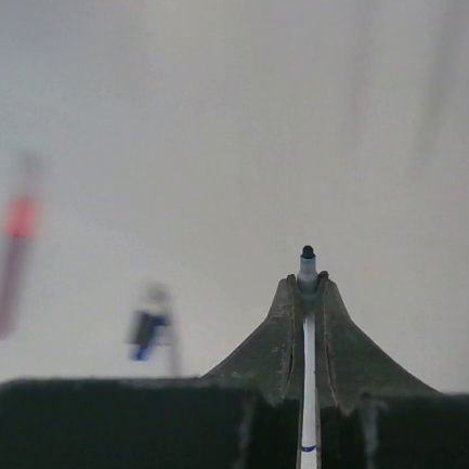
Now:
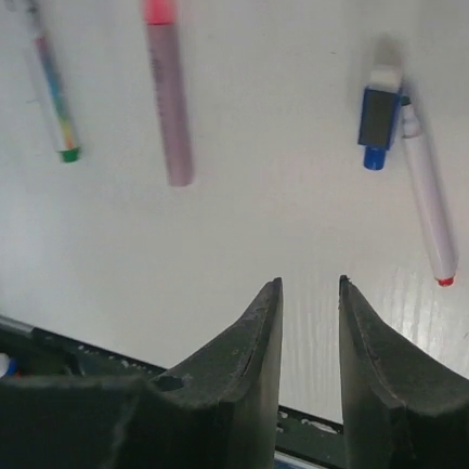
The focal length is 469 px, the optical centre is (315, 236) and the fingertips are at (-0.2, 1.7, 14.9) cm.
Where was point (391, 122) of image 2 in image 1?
[150, 333]
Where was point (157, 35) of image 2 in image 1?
[12, 242]
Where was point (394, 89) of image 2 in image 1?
[157, 315]
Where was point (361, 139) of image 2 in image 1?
[126, 340]
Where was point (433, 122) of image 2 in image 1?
[179, 339]
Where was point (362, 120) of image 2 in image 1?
[130, 329]
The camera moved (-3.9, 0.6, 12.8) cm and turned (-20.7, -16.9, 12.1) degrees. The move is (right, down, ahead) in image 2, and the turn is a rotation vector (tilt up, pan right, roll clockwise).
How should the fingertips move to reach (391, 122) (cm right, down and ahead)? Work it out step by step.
In image 1: (150, 333)
Lens distortion: small
Corrected for the turn = (150, 333) rotated by (20.7, 16.9, -12.1) degrees = (301, 177)
Parallax in x = 301 - 391 = -90 px
Pixels from centre = 301 - 315 = -14 px
Depth = (focal length * move right - pixels from centre * move ahead) / parallax = (469 * (-3.9) - (-14) * 12.8) / (-90) = (-1829.1 - (-179.2)) / (-90) = -1649.9 / (-90) = 18.3 cm
Right of the camera = (x - centre x) * depth / focal length = (391 - 315) * 18.3 / 469 = 3.0 cm
Down from the camera = (y - centre y) * depth / focal length = (122 - 236) * 18.3 / 469 = -4.4 cm
Offset = (right, down, depth) - fingertips = (3.0, -4.4, 18.3) - (-0.2, 1.7, 14.9) = (3.2, -6.1, 3.4) cm
Is that point where the fingertips would close? no
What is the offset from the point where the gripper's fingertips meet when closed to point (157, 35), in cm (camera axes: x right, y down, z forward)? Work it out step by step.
In image 1: (12, 242)
Lens distortion: small
Corrected for the turn = (12, 242) rotated by (20.7, 16.9, -12.1) degrees = (164, 122)
Parallax in y = 122 - 35 = 87 px
Pixels from centre = 122 - 236 = -114 px
Depth = (focal length * move down - pixels from centre * move ahead) / parallax = (469 * 0.6 - (-114) * 12.8) / 87 = (281.4 - (-1459.2)) / 87 = 1740.6 / 87 = 20.0 cm
Right of the camera = (x - centre x) * depth / focal length = (157 - 315) * 20.0 / 469 = -6.7 cm
Down from the camera = (y - centre y) * depth / focal length = (35 - 236) * 20.0 / 469 = -8.6 cm
Offset = (right, down, depth) - fingertips = (-6.7, -8.6, 20.0) - (-0.2, 1.7, 14.9) = (-6.5, -10.3, 5.1) cm
Is that point where the fingertips would close? no
